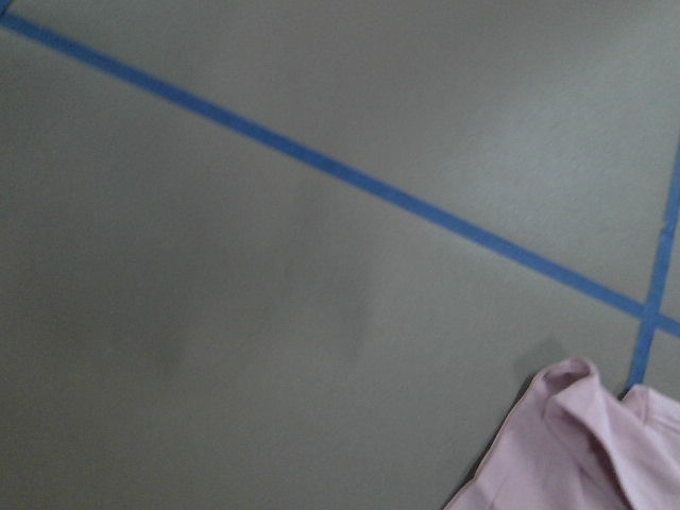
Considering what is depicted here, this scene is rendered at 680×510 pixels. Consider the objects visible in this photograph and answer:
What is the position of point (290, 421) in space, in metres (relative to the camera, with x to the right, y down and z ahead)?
(-0.024, 0.079, 0.238)

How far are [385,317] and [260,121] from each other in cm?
12.3

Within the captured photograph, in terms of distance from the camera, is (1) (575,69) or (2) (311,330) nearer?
(2) (311,330)

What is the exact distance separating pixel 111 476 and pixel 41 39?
0.22 m

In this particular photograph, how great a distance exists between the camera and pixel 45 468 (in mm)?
218

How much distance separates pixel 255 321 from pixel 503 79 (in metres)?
0.20

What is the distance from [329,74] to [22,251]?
0.18m

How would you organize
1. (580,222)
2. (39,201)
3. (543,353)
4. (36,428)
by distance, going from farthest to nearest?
(580,222) > (543,353) > (39,201) > (36,428)

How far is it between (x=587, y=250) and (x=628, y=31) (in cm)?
15.4

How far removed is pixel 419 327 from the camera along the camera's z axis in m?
0.26

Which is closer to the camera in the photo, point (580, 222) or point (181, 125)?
point (181, 125)

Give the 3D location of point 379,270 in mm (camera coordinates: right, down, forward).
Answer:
(21, 6, 258)

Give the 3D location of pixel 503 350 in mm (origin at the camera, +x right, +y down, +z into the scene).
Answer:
(86, 49, 261)

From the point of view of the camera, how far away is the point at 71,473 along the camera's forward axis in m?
0.22

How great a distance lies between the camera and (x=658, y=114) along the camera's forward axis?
1.013 feet

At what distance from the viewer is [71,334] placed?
231 mm

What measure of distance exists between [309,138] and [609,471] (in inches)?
9.15

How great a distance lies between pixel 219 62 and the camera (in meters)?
0.27

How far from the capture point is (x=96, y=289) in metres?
0.24

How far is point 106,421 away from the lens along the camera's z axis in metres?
0.23

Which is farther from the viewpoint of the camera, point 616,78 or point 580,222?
point 616,78

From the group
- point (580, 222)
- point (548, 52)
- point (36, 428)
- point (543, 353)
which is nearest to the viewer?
point (36, 428)

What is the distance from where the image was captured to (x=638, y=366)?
270 millimetres
